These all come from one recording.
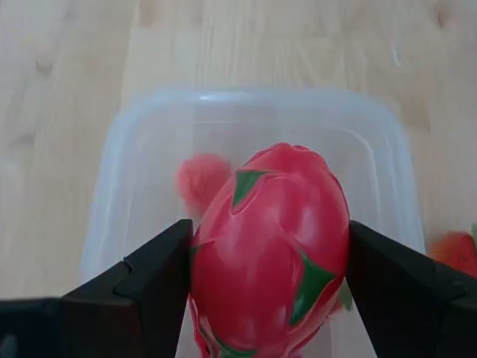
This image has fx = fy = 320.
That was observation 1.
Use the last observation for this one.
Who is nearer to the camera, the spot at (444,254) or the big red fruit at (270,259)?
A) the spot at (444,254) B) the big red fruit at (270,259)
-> B) the big red fruit at (270,259)
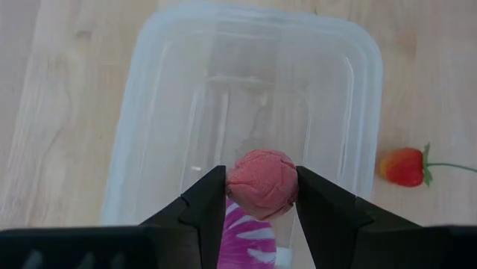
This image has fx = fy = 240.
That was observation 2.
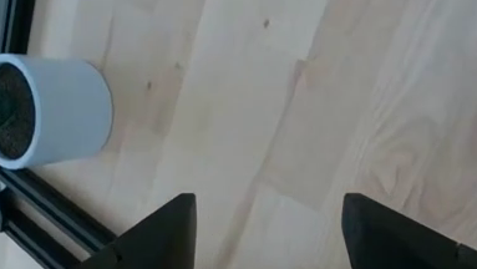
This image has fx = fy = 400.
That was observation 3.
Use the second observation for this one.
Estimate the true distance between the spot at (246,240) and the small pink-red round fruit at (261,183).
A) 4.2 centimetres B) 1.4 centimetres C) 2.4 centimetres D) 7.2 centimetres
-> A) 4.2 centimetres
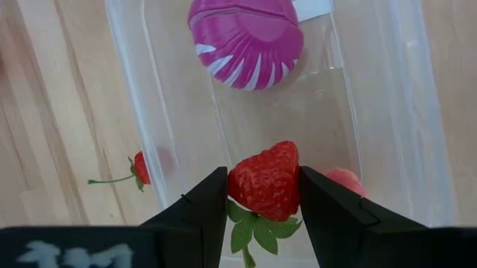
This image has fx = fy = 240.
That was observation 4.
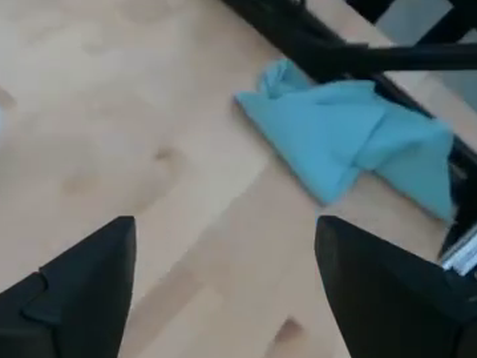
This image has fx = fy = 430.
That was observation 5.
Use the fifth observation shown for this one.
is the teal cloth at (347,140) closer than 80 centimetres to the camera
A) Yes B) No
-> A) Yes
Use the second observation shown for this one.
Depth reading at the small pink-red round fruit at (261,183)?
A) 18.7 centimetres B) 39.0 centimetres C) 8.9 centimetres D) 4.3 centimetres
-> C) 8.9 centimetres
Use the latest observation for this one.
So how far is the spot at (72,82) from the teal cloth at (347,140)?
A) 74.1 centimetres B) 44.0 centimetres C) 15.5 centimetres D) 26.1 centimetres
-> D) 26.1 centimetres
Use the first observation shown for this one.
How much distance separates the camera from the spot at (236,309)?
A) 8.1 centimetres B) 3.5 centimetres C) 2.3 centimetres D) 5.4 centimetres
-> A) 8.1 centimetres
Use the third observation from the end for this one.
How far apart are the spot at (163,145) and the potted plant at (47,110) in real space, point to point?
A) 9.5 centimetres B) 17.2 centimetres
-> A) 9.5 centimetres
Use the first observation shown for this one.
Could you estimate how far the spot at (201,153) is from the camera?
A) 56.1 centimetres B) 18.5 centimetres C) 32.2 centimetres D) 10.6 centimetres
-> B) 18.5 centimetres
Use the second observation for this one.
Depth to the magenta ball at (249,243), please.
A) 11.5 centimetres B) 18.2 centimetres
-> A) 11.5 centimetres
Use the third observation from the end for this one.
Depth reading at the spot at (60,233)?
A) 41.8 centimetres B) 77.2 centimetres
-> A) 41.8 centimetres
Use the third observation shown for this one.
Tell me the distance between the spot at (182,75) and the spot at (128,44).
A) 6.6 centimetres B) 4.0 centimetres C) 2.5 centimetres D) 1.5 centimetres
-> A) 6.6 centimetres
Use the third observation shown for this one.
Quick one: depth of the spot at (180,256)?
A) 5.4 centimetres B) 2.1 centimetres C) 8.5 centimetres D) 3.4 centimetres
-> C) 8.5 centimetres
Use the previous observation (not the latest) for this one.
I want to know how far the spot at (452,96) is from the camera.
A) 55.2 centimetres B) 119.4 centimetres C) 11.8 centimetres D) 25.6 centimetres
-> C) 11.8 centimetres
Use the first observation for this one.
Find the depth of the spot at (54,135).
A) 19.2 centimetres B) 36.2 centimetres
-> A) 19.2 centimetres
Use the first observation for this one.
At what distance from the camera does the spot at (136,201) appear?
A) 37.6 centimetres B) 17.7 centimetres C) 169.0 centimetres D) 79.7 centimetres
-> B) 17.7 centimetres
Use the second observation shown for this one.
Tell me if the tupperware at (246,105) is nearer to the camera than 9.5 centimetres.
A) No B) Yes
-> A) No
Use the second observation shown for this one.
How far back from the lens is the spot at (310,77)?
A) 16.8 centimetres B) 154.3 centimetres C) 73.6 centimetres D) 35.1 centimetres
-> A) 16.8 centimetres
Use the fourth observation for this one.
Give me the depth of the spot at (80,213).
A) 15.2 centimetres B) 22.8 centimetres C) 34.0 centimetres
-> B) 22.8 centimetres
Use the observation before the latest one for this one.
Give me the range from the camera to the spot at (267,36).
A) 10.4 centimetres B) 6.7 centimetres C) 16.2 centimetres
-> A) 10.4 centimetres
